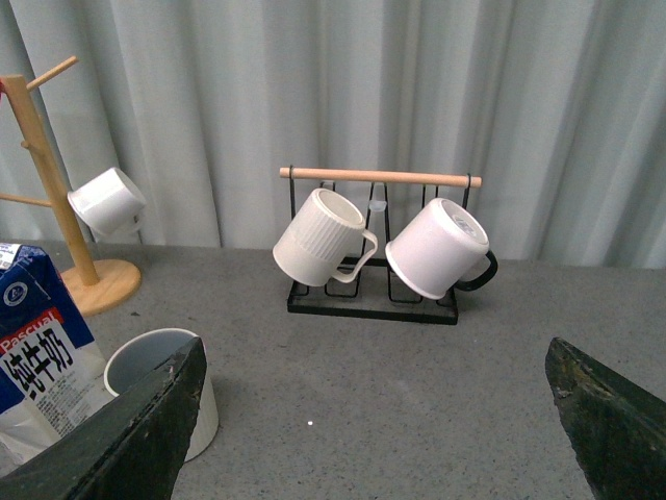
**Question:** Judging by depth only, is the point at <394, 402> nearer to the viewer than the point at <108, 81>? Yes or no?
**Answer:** yes

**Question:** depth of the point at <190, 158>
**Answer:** 62.6 cm

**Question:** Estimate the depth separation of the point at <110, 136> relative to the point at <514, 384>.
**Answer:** 18.8 cm

